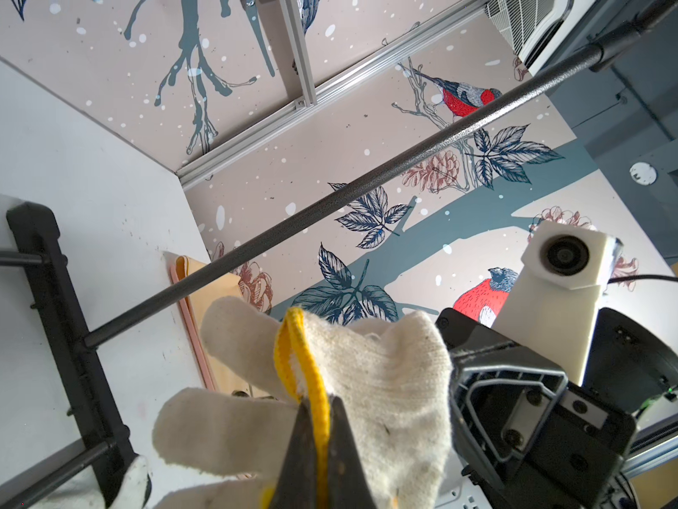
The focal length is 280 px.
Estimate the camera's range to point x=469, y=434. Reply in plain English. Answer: The camera is 136 mm from point x=469, y=434.
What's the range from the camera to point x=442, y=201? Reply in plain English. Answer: 748 mm, roughly.
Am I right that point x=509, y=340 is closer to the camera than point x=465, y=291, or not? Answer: Yep.
